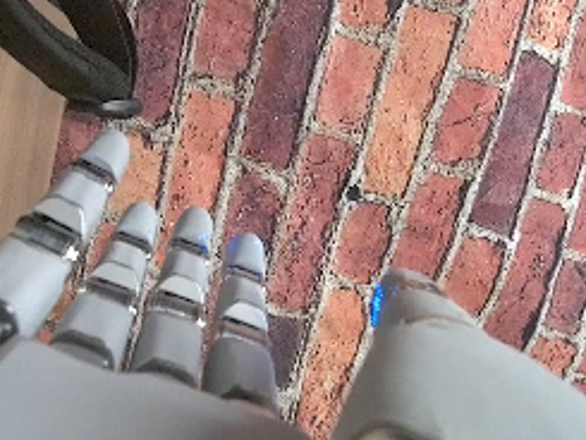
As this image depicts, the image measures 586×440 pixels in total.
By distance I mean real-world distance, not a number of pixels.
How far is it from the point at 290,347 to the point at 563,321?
0.343 metres

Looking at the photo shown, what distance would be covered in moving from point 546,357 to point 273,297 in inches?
14.14

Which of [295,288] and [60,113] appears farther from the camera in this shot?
[295,288]

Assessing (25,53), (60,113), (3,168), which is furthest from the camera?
(60,113)

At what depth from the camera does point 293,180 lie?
1.999 ft

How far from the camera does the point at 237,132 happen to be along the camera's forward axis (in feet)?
1.923

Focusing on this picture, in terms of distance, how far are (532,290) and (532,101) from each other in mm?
208

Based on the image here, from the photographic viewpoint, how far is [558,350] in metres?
0.721

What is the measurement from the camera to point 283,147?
1.965 ft

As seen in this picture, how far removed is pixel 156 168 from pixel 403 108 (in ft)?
0.912

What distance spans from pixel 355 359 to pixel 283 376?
0.091 meters

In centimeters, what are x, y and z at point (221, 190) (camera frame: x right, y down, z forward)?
(-8.4, -3.0, 59.3)

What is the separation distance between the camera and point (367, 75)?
0.602 metres

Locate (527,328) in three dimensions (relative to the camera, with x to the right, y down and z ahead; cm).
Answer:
(28.3, 12.7, 70.6)

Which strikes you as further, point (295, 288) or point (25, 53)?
point (295, 288)

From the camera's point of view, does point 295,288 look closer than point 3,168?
No

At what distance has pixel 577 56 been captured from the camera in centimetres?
65.9

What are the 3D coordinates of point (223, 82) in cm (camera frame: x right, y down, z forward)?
(-7.8, -13.6, 57.3)

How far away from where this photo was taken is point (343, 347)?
65.8 cm

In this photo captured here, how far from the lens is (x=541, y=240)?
0.685 m

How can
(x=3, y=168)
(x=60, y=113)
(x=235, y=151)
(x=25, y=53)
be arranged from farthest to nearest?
(x=235, y=151) > (x=60, y=113) > (x=3, y=168) > (x=25, y=53)

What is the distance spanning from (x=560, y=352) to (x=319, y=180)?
0.378 metres

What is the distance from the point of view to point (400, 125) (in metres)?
0.619
